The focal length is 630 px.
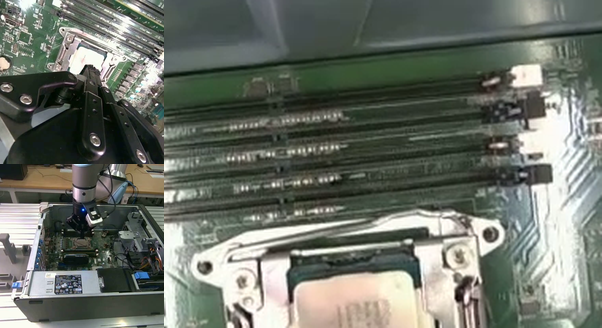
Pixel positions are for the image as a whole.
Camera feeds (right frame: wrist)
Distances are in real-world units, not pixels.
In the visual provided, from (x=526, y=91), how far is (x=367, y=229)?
0.218 ft

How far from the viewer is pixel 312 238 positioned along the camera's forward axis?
204 mm

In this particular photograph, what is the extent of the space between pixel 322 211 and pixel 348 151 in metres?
0.02

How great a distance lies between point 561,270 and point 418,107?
0.239ft

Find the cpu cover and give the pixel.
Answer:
(247,325)

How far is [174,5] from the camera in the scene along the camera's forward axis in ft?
0.45

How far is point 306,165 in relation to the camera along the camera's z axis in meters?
0.20

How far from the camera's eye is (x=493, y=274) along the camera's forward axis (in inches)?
8.38

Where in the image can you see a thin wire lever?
(310, 233)

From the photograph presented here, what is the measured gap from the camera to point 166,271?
20.1 centimetres

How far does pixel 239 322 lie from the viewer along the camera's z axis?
199 mm

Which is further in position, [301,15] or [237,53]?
[237,53]

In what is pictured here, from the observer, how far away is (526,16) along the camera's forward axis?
0.608 feet

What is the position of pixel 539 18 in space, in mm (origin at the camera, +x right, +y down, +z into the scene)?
(45, -43, 187)

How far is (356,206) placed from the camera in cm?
20.6

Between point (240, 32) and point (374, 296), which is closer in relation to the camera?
point (240, 32)

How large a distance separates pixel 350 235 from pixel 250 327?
43mm

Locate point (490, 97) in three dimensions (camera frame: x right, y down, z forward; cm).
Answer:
(3.4, -2.2, 20.8)
